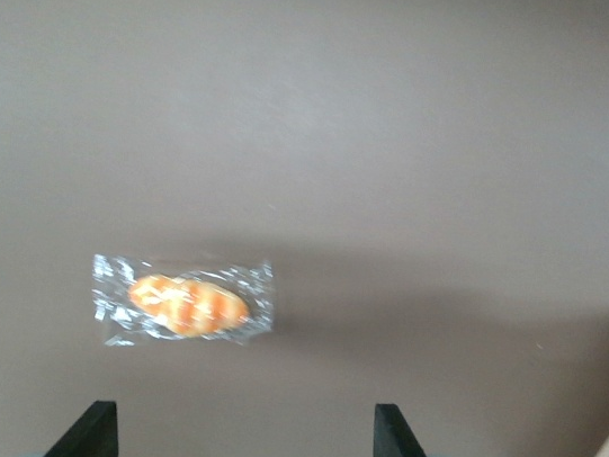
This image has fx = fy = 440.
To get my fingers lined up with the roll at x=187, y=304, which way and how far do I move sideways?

left 3.2 inches

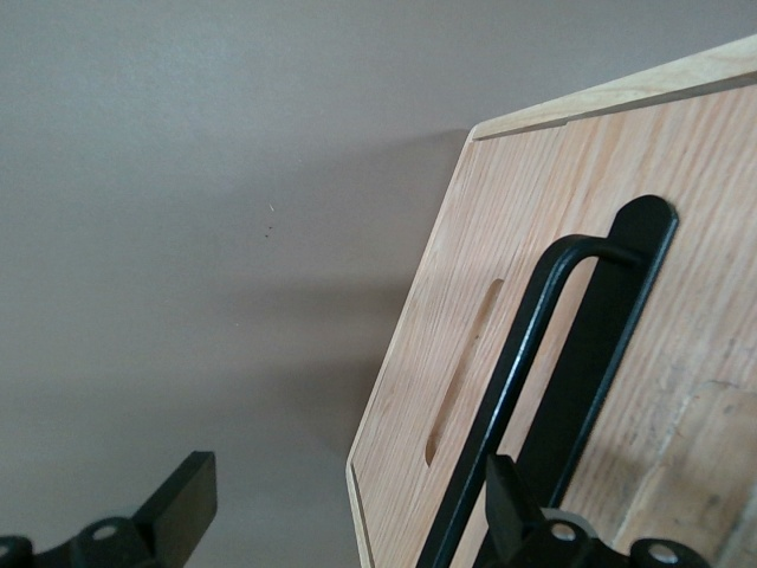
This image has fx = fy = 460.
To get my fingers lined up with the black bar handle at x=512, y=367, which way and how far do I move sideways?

right 2.3 inches

